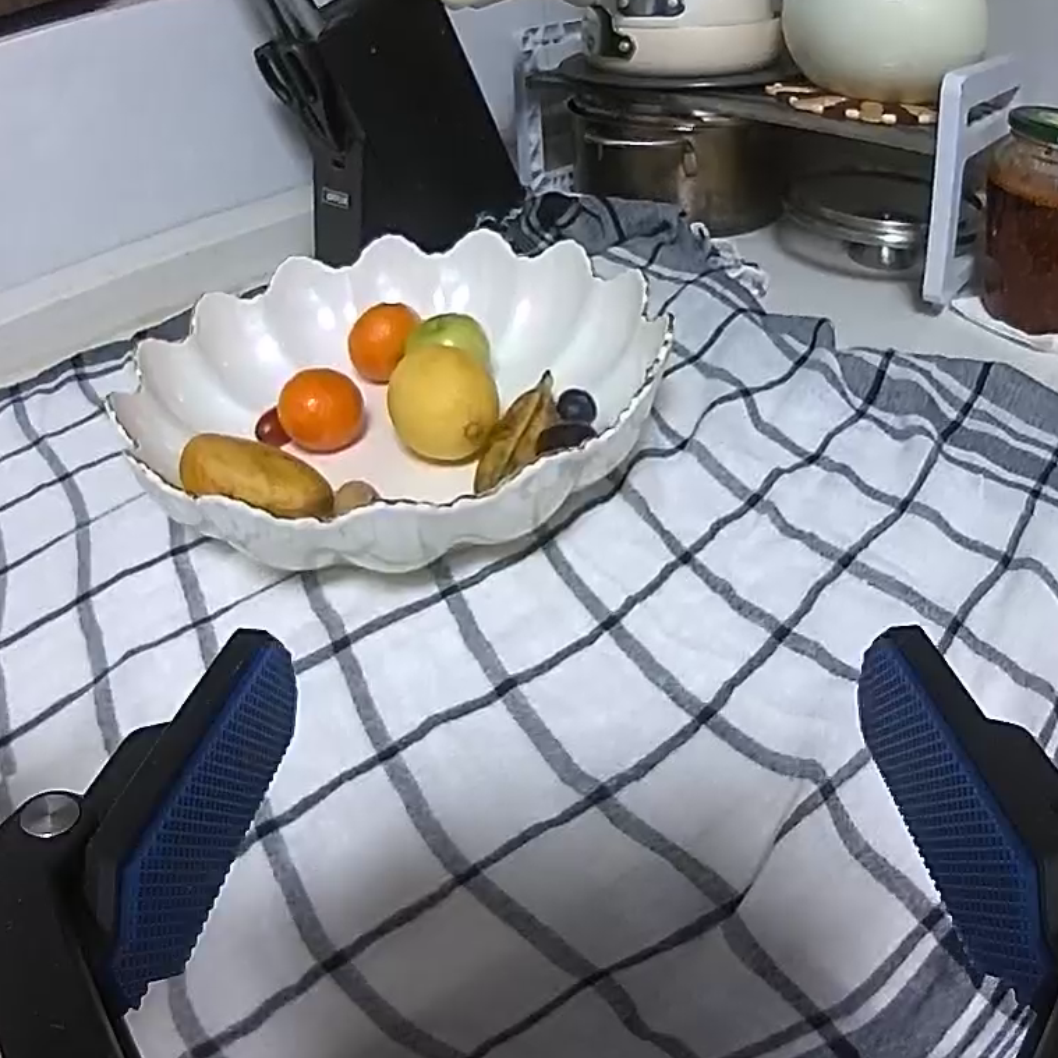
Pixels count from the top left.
Q: If they were matching objects, which would take up fewer pixels in this wrist-camera shot, the black knife block at column 420, row 170 or the yellow round fruit at column 442, row 403? Return JSON.
A: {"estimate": "the black knife block"}
Q: If a photographer sorted just the black knife block at column 420, row 170 and the small orange at column 319, row 403 into near and far layers, would the black knife block at column 420, row 170 go in the background or the foreground? Return JSON.
A: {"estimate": "the background"}
Q: If this photo were rotated 180 degrees, would the small orange at column 319, row 403 end up right of centre? Return JSON.
A: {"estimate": "yes"}
